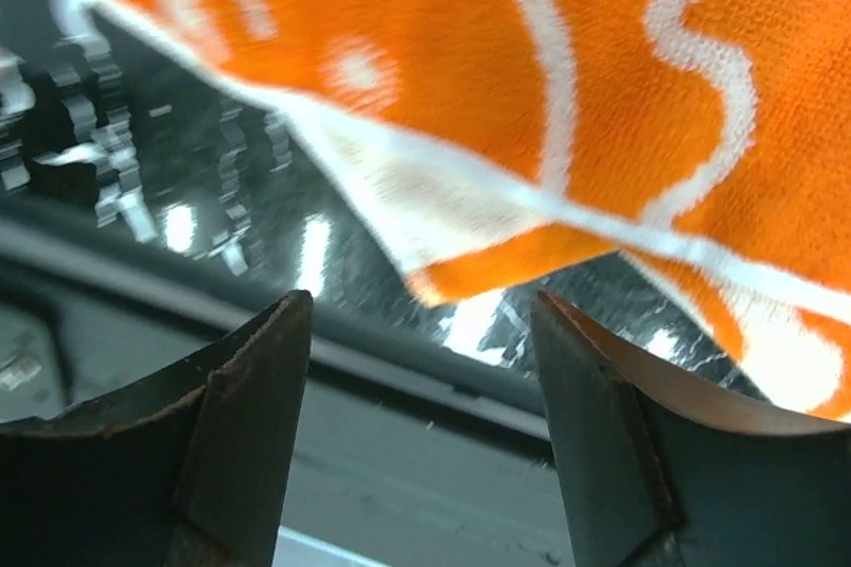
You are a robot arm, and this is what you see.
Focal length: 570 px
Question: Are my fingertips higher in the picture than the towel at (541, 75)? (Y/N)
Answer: N

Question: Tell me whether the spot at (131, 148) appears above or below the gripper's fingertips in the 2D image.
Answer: above

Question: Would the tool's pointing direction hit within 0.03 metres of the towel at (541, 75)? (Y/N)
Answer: N

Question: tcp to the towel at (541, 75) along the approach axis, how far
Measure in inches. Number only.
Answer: 0.5

